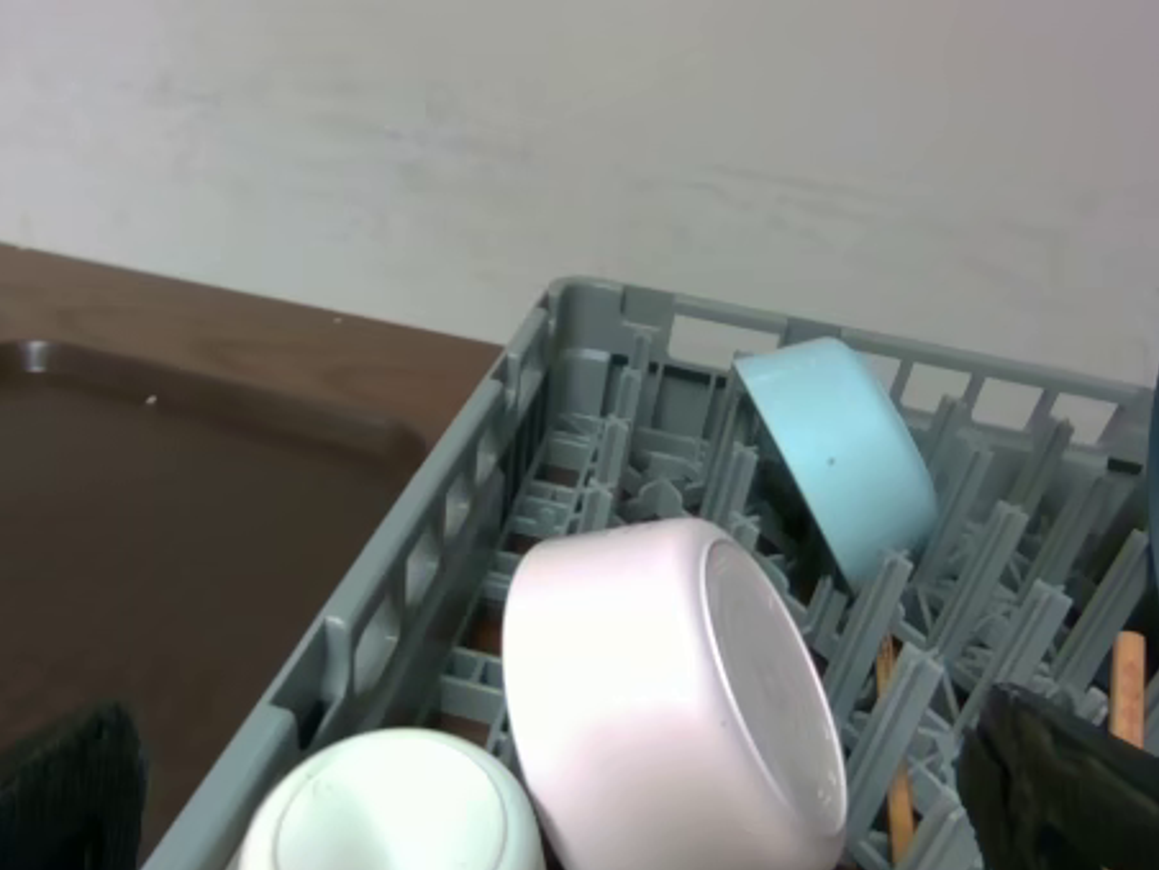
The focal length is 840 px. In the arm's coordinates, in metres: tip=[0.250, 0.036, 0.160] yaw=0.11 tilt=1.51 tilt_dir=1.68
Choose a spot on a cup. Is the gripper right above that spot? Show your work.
Cup: pixel (398, 835)
Spot straight below the gripper: below the image
Error right in the image: about -0.021 m
Error up in the image: about 0.043 m
Image right, in the arm's axes = (cos(yaw), sin(yaw)) = (cos(0.11), sin(0.11)) = (0.994, 0.110)
Image up, in the arm's axes = (-sin(yaw), cos(yaw)) = (-0.110, 0.994)
Move = error right * image right + error up * image up = -0.021 * (0.994, 0.110) + 0.043 * (-0.110, 0.994) = (-0.026, 0.040) m
Goal = tip + move = (0.250, 0.036) + (-0.026, 0.040) = (0.224, 0.076) m
Length of the move = sqrt((-0.026)^2 + 0.040^2) = 0.048 m
Lined up (within 0.02 m)? 0.048 >= 0.02, so no
